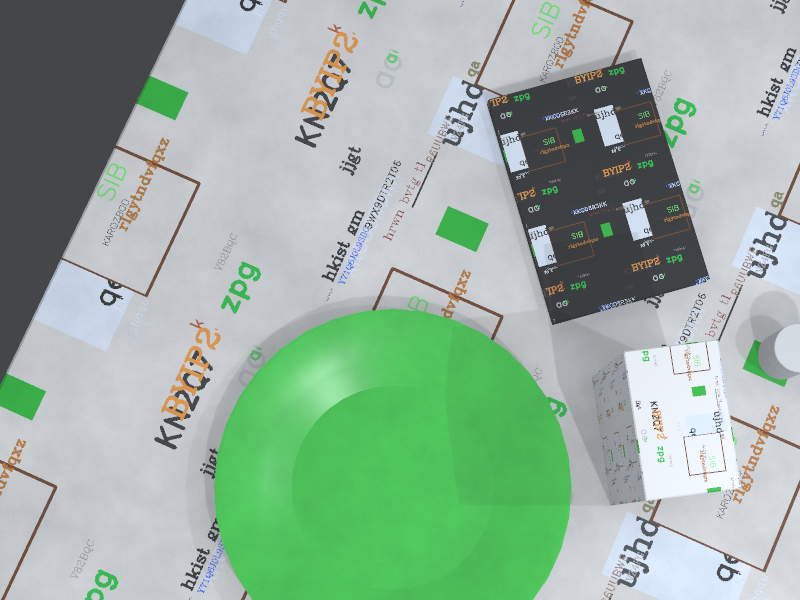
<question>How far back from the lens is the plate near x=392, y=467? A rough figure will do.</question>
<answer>Approx. 119 centimetres</answer>
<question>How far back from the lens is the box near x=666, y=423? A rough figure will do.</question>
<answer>Approx. 102 centimetres</answer>
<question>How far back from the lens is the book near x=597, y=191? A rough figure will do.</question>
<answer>Approx. 121 centimetres</answer>
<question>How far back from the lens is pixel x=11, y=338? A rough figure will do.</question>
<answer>Approx. 210 centimetres</answer>
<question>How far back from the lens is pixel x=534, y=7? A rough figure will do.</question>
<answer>Approx. 124 centimetres</answer>
